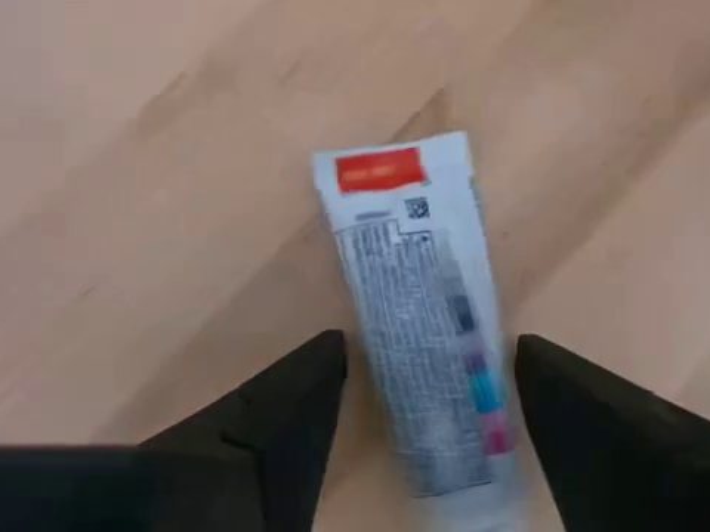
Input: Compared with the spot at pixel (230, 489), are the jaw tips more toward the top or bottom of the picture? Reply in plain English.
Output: The jaw tips are closer to the top edge than the spot at pixel (230, 489).
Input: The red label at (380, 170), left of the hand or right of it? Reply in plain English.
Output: To bring the tool in line with the red label at (380, 170), nudge it left.
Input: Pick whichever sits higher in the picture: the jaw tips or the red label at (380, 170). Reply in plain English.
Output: The red label at (380, 170) is higher in the picture.
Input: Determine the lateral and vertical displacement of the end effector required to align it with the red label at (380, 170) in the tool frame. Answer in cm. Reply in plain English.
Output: To line the gripper up with the red label at (380, 170) in its own frame, it should move 1.3 cm left and 3.9 cm up.
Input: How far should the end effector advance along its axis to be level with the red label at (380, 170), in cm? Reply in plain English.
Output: To be level with the red label at (380, 170), the gripper must still advance 0.6 cm.
